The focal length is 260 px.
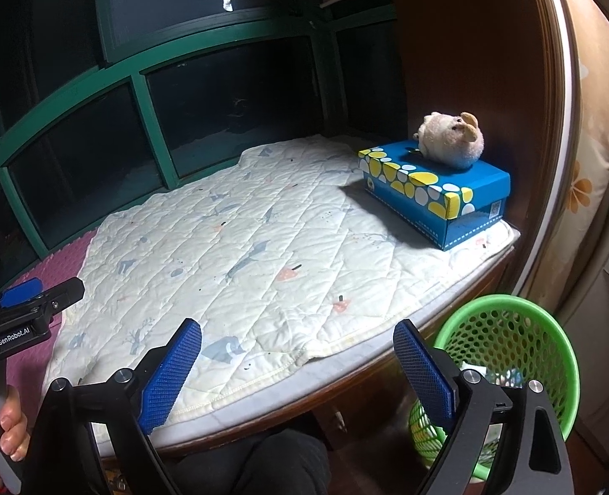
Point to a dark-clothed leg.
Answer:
[261, 475]

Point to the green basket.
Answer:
(518,311)

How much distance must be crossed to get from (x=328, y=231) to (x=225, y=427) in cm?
31.0

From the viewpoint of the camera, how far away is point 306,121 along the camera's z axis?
2.830ft

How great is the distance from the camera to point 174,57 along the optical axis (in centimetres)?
54.3

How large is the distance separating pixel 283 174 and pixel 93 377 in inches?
23.33

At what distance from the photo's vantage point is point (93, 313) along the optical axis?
13.40 inches

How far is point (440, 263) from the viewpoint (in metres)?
0.305

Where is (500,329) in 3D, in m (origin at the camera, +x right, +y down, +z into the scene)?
(0.327, 0.133, 0.323)

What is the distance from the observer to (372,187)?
0.455 meters

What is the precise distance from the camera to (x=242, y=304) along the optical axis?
31.7 centimetres

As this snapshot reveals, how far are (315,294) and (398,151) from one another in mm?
287

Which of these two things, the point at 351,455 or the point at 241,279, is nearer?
the point at 241,279

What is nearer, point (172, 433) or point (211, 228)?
point (172, 433)

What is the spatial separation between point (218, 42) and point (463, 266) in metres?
0.847

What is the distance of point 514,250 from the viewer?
0.351 meters

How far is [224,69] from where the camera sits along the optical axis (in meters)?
0.650

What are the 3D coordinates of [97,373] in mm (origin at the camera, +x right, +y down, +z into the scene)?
(-285, 174, 240)
